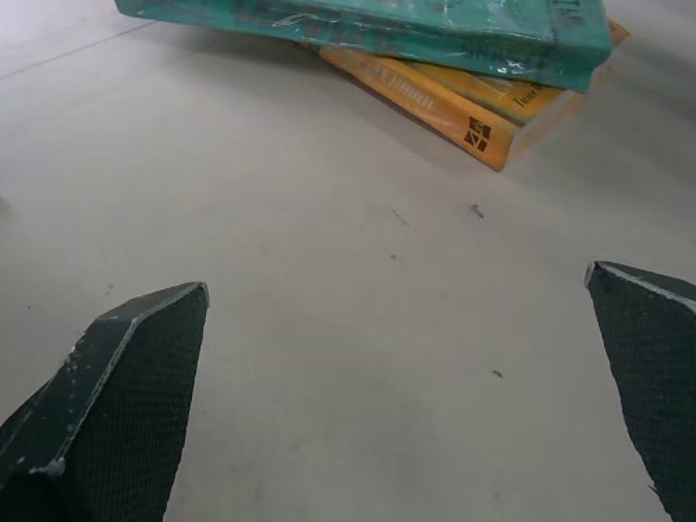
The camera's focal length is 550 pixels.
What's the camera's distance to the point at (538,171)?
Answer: That's 10.0 inches.
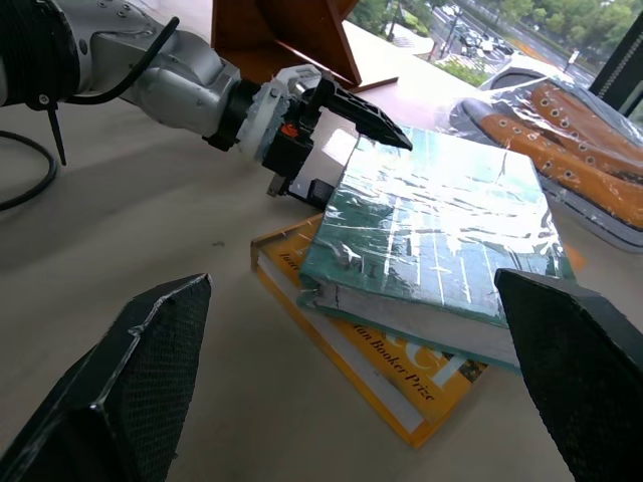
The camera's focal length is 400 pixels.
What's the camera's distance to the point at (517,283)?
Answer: That's 3.5 inches.
